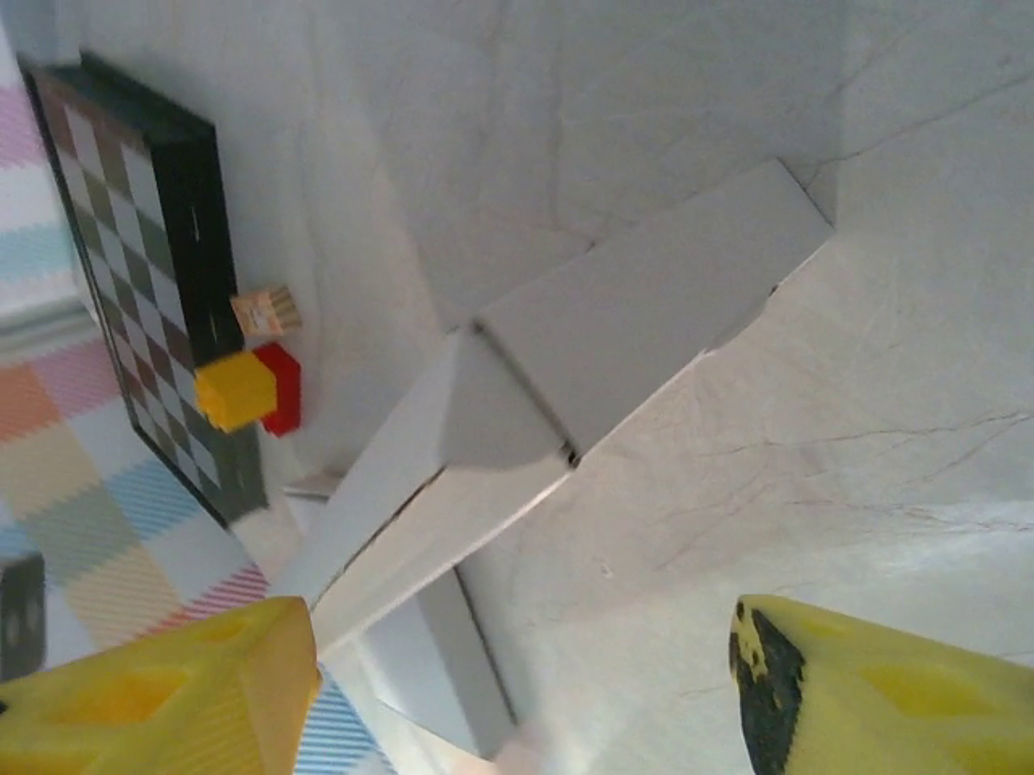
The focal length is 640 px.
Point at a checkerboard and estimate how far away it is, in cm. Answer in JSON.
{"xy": [134, 160], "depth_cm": 37.9}
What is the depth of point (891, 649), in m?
0.071
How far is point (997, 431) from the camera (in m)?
0.172
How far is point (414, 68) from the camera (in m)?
0.257
